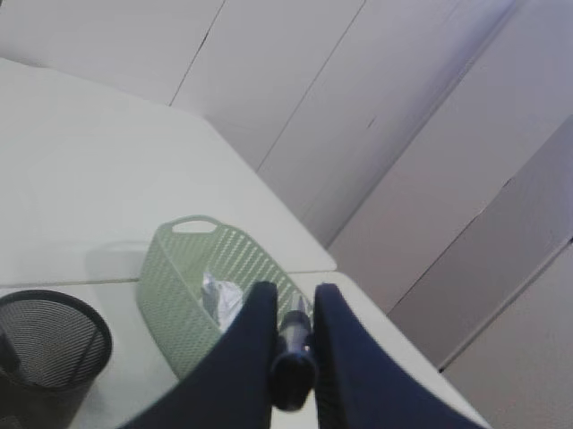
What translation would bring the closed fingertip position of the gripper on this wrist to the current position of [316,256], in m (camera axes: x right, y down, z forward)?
(0.057, 0.080, 0.751)

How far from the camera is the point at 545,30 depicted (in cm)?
152.7

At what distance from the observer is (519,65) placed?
1588 millimetres

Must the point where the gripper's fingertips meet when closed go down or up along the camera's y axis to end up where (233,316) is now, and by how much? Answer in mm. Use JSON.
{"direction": "down", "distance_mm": 90}

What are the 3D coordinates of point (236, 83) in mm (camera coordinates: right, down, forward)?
(-134, -313, 1186)

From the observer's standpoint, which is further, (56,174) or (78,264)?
(56,174)

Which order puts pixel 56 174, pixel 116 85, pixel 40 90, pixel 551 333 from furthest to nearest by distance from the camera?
1. pixel 551 333
2. pixel 116 85
3. pixel 40 90
4. pixel 56 174

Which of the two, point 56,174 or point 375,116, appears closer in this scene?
point 56,174

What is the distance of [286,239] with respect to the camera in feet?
2.81

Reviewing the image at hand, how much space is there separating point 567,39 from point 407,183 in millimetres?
744

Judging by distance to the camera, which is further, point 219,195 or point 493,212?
point 493,212

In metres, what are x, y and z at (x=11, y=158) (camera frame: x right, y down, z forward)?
(-0.371, -0.055, 0.600)

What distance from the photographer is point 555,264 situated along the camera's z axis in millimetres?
1463

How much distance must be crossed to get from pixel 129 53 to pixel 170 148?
0.25 meters

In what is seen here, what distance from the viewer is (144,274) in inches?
18.95

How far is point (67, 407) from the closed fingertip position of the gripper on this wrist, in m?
0.24

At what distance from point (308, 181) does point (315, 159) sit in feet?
0.36

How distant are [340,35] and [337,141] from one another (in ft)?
1.41

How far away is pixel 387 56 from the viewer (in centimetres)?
143.1

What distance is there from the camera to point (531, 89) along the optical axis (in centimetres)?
157.1

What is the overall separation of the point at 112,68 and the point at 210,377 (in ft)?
3.37

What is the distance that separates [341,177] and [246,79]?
0.72 m

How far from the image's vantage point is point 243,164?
1.08 metres

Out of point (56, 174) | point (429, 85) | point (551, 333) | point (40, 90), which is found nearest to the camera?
point (56, 174)

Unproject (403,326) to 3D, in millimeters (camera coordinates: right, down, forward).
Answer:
(509, 555, 1929)

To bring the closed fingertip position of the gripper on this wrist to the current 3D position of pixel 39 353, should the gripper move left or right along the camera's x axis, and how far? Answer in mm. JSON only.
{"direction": "left", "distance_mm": 185}

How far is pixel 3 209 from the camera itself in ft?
1.68
